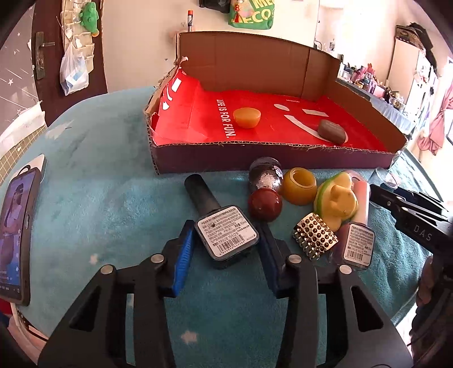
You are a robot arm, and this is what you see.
Operator: With y growing downward, would a filter keeping objects whose y is smaller than the y of the orange cup keep the black nail polish bottle seen at 223,226?
(A) no (B) yes
Robot: A
Operator: Suppose the black nail polish bottle seen at 223,226 were placed in the orange cup's spot. Would it appear smaller in the camera image than it does now?
(A) yes (B) no
Robot: A
